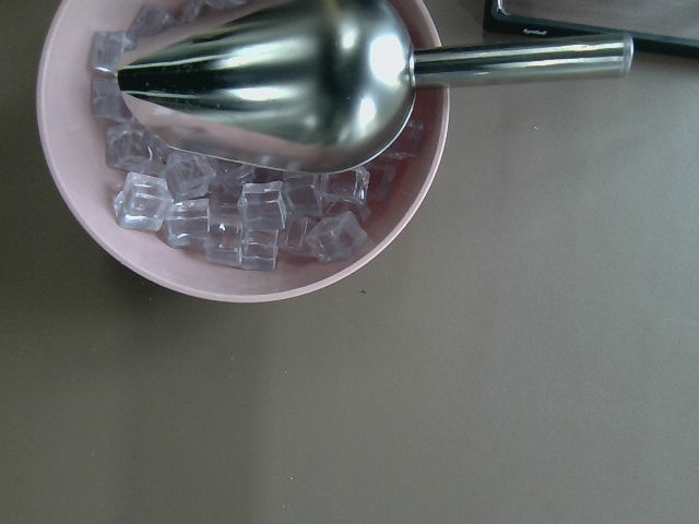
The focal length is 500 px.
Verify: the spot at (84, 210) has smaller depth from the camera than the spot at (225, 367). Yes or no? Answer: Yes.
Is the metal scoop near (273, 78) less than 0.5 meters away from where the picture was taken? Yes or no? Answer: Yes.
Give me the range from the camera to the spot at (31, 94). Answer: 0.337 meters.
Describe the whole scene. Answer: A pink bowl of clear, ice-like cubes sits on a plain grayish-brown surface, with a shiny metal scoop resting over it. Part of a dark-edged object shows at the top right corner, and the rest of the surface is mostly empty.
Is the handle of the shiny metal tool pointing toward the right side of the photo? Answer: Yes, it points right.
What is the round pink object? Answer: A bowl.
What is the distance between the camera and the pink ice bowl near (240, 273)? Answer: 0.287 meters.
